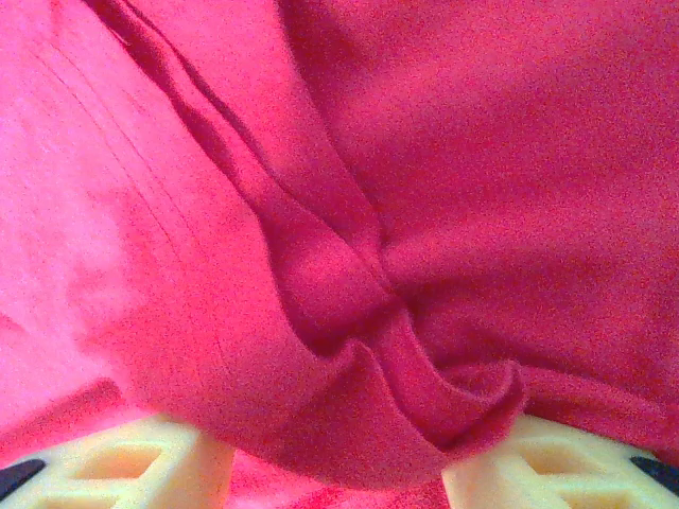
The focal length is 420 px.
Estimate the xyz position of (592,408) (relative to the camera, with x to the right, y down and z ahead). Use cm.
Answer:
(4.3, 2.6, 7.1)

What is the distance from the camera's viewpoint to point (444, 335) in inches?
3.07

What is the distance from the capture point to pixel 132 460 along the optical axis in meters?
0.071

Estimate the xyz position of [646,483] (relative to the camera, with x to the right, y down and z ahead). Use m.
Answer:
(0.043, 0.031, 0.058)

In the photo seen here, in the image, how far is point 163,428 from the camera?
74 millimetres

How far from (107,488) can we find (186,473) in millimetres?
11

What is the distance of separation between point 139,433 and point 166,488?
0.058 ft

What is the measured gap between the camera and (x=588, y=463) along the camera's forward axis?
0.213 feet

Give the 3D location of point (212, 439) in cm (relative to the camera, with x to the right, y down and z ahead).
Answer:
(-2.3, 3.3, 7.7)

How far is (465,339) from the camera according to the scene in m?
0.077

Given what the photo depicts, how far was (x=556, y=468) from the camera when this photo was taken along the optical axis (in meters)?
0.070

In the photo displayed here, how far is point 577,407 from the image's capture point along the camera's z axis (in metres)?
0.072

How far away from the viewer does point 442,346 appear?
0.078m

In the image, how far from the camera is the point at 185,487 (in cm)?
6.5
